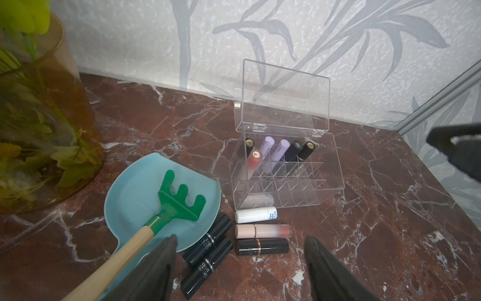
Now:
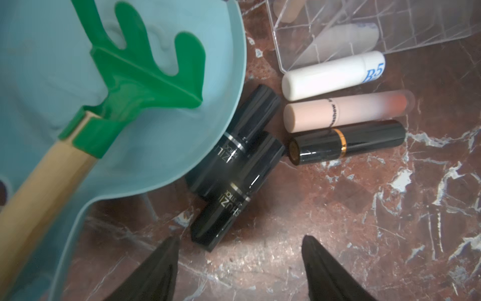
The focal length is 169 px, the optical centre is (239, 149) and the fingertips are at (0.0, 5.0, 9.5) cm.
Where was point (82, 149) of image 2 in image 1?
[152, 230]
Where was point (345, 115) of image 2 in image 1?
[261, 233]
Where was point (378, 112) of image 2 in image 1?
[276, 234]
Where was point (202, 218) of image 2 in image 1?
[187, 278]
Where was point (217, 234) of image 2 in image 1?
[193, 286]
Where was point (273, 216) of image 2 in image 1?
[225, 289]
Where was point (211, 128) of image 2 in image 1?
[200, 230]
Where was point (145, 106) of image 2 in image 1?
[174, 217]
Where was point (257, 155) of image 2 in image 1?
[219, 247]
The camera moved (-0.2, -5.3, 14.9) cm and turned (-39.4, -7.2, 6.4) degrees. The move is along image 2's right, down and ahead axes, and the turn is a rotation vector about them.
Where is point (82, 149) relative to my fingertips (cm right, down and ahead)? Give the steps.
In image 1: (152, 230)
Lens distortion: small
Without the rotation = (152, 230) rotated by (39.4, 7.2, -6.4) degrees = (186, 114)
Shift in x = 186 - 82 = 104 px
Pixels from centre = 186 - 239 = -53 px
Depth = (focal length × move right - pixels from centre × move ahead) / shift = (169 × (-0.2) - (-53) × 14.9) / 104 = (-33.8 - (-789.7)) / 104 = 755.9 / 104 = 7.3 cm
Right of the camera = (x - centre x) × depth / focal length = (82 - 239) × 7.3 / 169 = -6.8 cm
Down from the camera = (y - centre y) × depth / focal length = (149 - 149) × 7.3 / 169 = 0.0 cm
Offset = (right, down, depth) - fingertips = (-6.8, 0.0, 7.3) - (0.0, 5.0, 9.5) = (-6.8, -5.0, -2.2) cm
Would closing now pinch that exact spot? no
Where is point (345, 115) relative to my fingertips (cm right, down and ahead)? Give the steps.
In image 1: (261, 233)
Lens distortion: small
Without the rotation = (261, 233) rotated by (39.4, 7.2, -6.4) degrees = (284, 107)
Shift in x = 284 - 345 = -61 px
Pixels from centre = 284 - 239 = 45 px
Depth = (focal length × move right - pixels from centre × move ahead) / shift = (169 × (-0.2) - 45 × 14.9) / (-61) = (-33.8 - 670.5) / (-61) = -704.3 / (-61) = 11.5 cm
Right of the camera = (x - centre x) × depth / focal length = (345 - 239) × 11.5 / 169 = 7.2 cm
Down from the camera = (y - centre y) × depth / focal length = (115 - 149) × 11.5 / 169 = -2.3 cm
Offset = (right, down, depth) - fingertips = (7.2, -2.3, 11.5) - (0.0, 5.0, 9.5) = (7.2, -7.3, 2.0) cm
Would closing now pinch that exact spot? no
